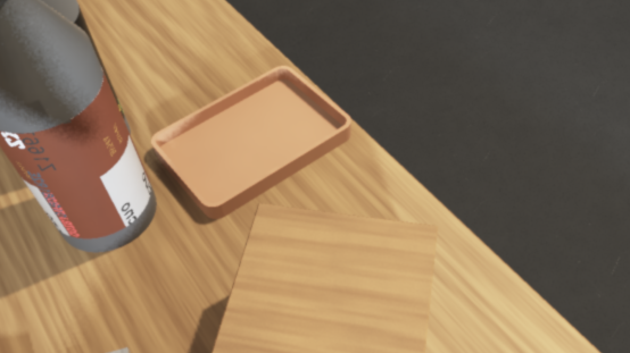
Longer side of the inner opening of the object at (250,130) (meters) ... 0.111
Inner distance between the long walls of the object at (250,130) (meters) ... 0.076
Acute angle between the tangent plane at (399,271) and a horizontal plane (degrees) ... 0
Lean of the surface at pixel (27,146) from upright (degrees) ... 0
